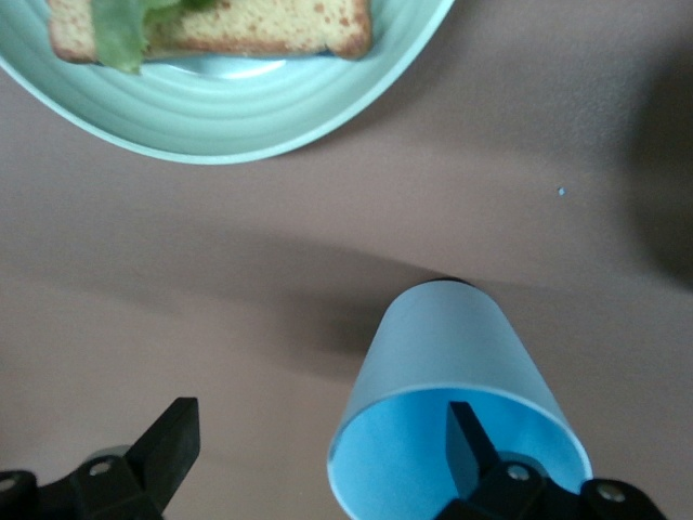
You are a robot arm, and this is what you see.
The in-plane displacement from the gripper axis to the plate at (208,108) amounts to 1.8 inches left and 4.8 inches up.
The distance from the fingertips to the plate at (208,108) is 5.1 inches.
